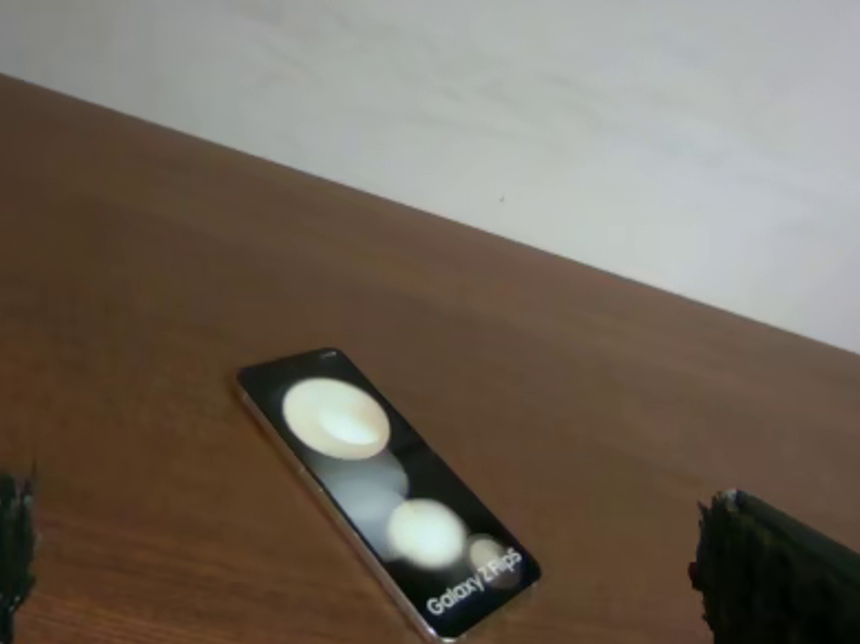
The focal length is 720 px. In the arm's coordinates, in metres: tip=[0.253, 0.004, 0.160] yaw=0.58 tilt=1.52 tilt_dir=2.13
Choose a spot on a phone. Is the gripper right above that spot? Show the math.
Phone: pixel (454, 567)
Going straight down, the gripper lands: below the image
Offset right in the image ≈ 0.087 m
Offset up in the image ≈ 0.139 m
Image right, in the arm's axes = (cos(yaw), sin(yaw)) = (cos(0.58), sin(0.58)) = (0.836, 0.548)
Image up, in the arm's axes = (-sin(yaw), cos(yaw)) = (-0.548, 0.836)
Move = offset right × image right + offset up × image up = 0.087 × (0.836, 0.548) + 0.139 × (-0.548, 0.836) = (-0.003, 0.164) m
Goal = tip + move = (0.253, 0.004) + (-0.003, 0.164) = (0.250, 0.168) m
Distance to move = √((-0.003)² + 0.164²) = 0.164 m
Lined up (within 0.02 m)? 0.164 ≥ 0.02, so no
